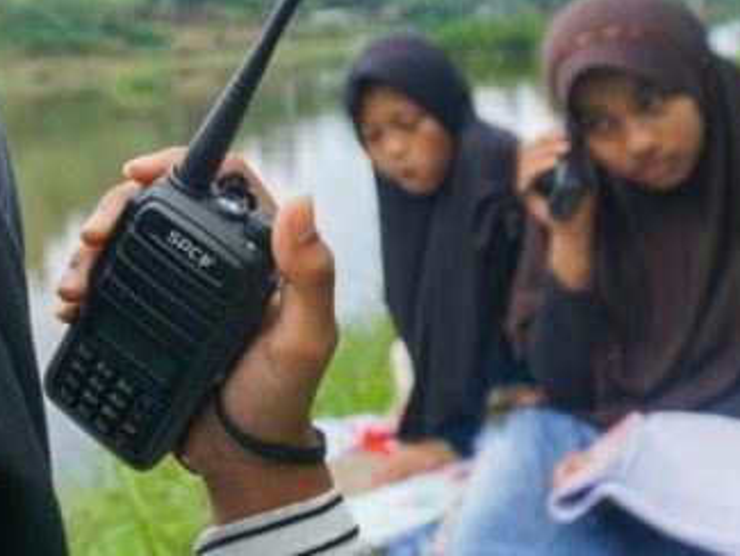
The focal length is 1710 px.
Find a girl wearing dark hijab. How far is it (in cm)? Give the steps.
Position in the image: (436, 240)
Edge pixels: (417, 35), (458, 454)
Size in the image = √((458 - 417)² + (454 - 35)²) = 421 px
Real size ≈ 69.3 cm
Depth = focal length · real size / size in the image = 1710 · 69.3 / 421 = 281.5 cm
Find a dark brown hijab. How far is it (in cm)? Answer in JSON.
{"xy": [711, 229], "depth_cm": 239.4}
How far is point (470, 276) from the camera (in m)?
2.776
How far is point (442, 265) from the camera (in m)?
2.814
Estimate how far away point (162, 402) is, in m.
1.464
